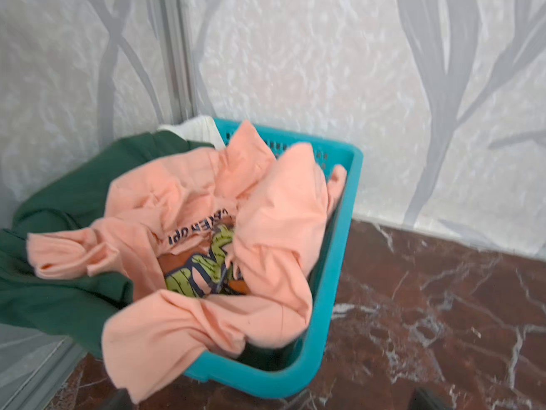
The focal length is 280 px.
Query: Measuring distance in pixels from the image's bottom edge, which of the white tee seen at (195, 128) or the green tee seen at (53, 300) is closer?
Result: the green tee
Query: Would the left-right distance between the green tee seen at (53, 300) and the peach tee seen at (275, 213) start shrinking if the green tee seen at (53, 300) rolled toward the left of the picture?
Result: no
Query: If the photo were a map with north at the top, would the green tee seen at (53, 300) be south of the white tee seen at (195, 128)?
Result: yes
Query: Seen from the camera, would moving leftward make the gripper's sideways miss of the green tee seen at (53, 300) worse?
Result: no
